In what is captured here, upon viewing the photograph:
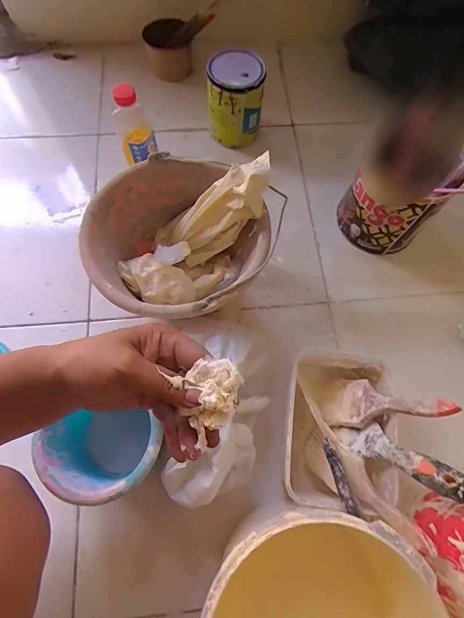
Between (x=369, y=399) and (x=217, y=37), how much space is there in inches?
30.66

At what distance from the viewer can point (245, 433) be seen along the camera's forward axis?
1.409ft

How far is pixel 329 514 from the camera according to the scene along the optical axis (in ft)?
1.038

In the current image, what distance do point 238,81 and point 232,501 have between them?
684 mm

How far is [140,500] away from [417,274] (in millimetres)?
583

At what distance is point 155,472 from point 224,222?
36.7cm

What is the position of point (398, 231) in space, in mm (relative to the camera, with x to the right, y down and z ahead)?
(269, -125, 556)

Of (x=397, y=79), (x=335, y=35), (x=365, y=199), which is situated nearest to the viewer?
(x=365, y=199)

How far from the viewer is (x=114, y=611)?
0.438m

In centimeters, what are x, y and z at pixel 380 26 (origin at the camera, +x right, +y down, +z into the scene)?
(26.4, -50.2, 61.0)

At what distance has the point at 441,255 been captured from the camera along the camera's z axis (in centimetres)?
59.9

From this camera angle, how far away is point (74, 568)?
45.2 cm

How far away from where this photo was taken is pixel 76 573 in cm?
45.0

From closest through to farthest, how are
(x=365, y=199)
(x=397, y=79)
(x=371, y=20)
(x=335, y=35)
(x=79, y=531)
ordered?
(x=79, y=531)
(x=365, y=199)
(x=371, y=20)
(x=397, y=79)
(x=335, y=35)

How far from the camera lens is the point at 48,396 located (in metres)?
0.270

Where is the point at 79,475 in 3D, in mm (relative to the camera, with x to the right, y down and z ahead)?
(-193, 212, 435)

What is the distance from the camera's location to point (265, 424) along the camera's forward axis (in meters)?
0.509

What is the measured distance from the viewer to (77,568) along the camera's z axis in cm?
45.2

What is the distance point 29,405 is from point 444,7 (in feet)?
2.773

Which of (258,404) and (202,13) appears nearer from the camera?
(258,404)

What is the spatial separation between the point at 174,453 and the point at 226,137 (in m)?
0.620

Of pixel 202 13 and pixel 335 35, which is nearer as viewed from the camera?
pixel 202 13

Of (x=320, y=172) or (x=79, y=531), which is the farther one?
(x=320, y=172)
